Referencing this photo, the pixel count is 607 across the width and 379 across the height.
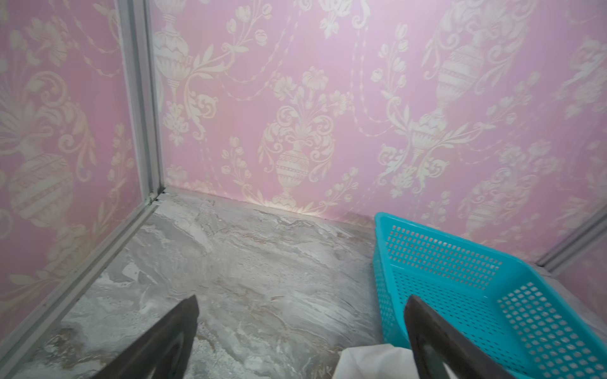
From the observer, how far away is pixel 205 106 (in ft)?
1.516

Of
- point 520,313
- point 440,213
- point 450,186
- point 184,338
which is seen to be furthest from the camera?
point 440,213

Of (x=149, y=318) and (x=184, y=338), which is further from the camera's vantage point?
(x=149, y=318)

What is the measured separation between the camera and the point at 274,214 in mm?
549

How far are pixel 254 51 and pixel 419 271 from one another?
579 mm

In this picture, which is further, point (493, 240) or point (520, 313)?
point (493, 240)

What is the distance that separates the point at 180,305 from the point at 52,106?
37.1 centimetres

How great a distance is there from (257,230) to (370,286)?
10.60 inches

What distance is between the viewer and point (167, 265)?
0.366 meters

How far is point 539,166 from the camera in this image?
541mm

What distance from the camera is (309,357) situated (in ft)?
1.022

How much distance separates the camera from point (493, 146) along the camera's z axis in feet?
1.690

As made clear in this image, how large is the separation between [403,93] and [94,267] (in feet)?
2.124

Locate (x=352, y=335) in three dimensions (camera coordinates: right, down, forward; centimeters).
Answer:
(8.6, 23.3, 35.3)

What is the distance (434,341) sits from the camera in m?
0.073

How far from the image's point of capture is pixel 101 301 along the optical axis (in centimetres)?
30.0

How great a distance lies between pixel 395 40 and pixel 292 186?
36.6 cm

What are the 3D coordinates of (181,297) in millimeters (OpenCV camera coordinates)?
(-187, 163, 333)

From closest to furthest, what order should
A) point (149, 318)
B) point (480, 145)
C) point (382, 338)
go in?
point (149, 318)
point (382, 338)
point (480, 145)

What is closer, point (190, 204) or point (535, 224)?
point (190, 204)

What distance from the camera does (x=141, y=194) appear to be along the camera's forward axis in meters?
0.509

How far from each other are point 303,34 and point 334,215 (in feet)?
1.350

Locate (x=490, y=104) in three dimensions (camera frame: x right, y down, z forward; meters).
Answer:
(0.414, -0.167, 0.466)
